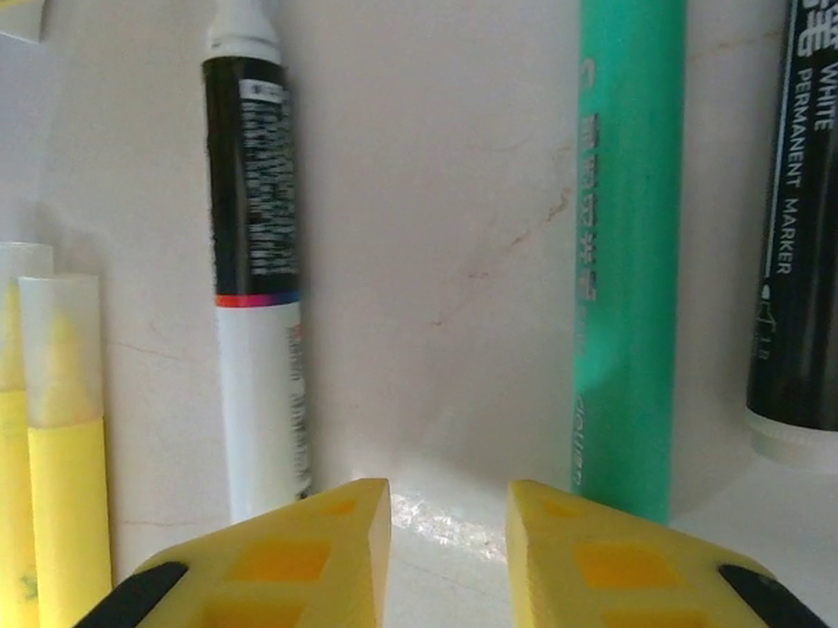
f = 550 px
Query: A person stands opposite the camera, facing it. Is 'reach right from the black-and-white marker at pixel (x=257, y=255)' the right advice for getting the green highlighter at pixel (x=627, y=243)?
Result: no
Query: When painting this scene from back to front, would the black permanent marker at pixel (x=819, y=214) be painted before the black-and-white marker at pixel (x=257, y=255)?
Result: no
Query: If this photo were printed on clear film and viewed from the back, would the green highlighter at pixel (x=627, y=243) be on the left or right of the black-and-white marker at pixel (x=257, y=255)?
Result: left
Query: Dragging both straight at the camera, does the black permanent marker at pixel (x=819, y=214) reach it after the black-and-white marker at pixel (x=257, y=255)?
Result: no
